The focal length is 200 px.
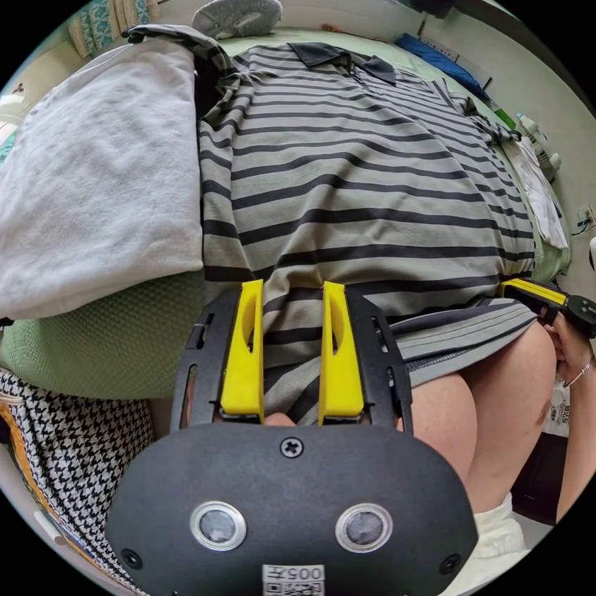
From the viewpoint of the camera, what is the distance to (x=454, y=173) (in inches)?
8.75

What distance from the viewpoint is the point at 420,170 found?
8.74 inches

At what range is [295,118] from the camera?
0.719ft

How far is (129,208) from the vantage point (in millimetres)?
103

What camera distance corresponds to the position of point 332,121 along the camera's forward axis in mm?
222

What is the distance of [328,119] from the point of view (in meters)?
0.222

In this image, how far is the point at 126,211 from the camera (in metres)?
0.102

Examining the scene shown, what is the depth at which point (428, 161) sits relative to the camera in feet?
0.745
